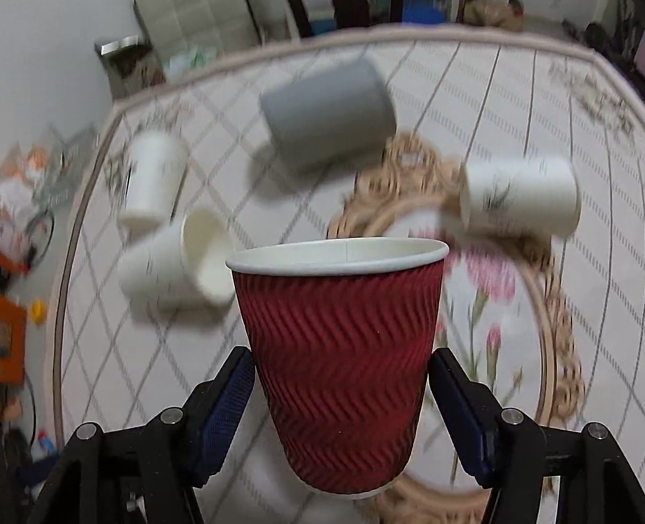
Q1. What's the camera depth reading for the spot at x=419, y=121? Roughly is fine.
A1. approx. 0.28 meters

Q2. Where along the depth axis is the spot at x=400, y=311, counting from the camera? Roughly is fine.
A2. approx. 0.08 meters

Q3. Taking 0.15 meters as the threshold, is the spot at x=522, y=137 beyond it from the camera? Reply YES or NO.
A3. YES

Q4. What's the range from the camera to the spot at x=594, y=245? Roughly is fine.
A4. approx. 0.20 meters

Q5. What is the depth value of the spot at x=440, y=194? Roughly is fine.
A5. approx. 0.25 meters

